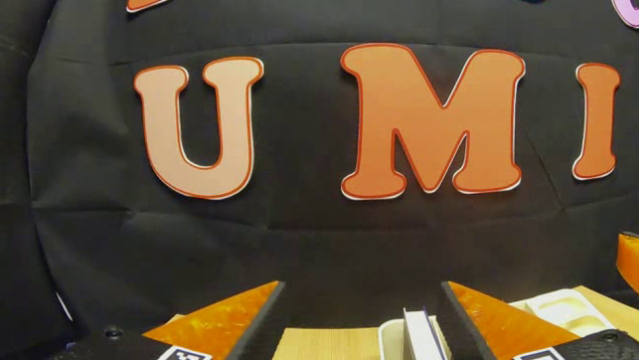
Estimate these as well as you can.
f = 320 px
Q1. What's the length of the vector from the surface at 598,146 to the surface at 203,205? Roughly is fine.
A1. 93 cm.

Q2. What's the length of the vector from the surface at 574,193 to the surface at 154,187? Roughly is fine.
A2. 97 cm.

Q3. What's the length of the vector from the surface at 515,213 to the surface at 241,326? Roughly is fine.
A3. 67 cm.

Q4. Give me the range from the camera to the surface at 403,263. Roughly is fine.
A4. 64 cm.

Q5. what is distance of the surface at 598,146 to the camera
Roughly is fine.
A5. 54 cm.

